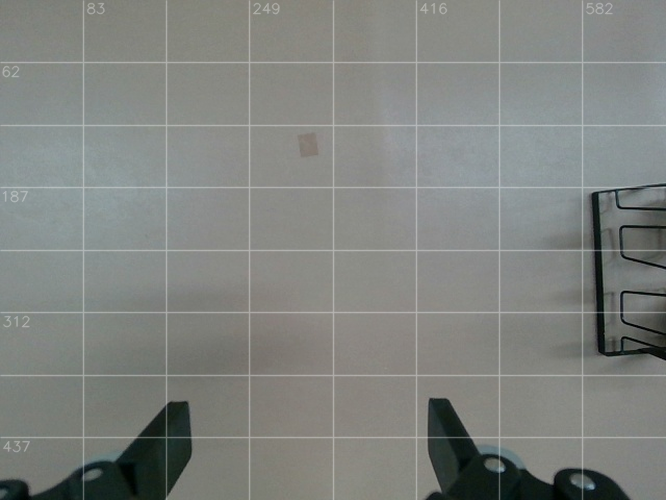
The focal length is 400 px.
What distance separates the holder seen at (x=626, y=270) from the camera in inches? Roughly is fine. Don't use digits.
twenty-one inches
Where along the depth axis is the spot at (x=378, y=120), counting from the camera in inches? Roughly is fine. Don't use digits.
twenty-one inches
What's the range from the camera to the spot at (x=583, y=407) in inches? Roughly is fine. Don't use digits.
twenty-two inches
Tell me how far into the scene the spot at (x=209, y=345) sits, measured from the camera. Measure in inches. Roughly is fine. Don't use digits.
twenty-two inches
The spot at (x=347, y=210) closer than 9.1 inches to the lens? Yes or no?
no
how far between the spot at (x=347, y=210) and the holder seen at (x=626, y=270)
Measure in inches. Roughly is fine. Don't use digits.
fifteen inches
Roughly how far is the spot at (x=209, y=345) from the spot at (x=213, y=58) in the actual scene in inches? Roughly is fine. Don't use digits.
fifteen inches
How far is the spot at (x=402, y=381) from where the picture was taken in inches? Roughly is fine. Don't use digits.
twenty-two inches
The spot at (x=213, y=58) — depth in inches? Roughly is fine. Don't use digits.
twenty-one inches
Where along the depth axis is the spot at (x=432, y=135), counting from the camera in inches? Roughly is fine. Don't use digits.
twenty-one inches
